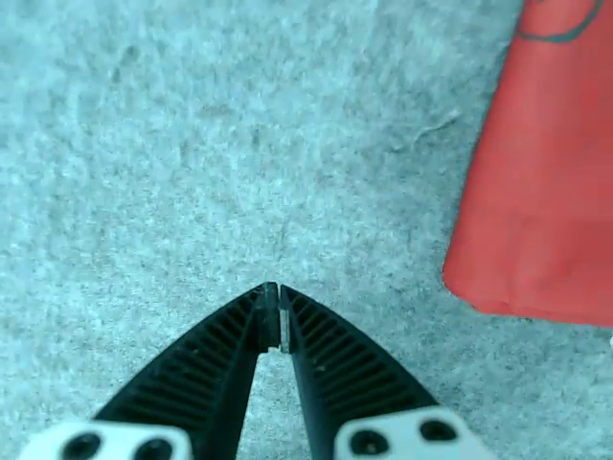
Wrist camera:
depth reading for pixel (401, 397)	8.4 cm
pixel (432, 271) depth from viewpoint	18.6 cm
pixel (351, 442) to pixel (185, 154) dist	12.3 cm
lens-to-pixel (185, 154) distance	16.6 cm
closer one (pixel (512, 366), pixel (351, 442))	pixel (351, 442)
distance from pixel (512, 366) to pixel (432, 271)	6.7 cm
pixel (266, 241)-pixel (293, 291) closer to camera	pixel (293, 291)
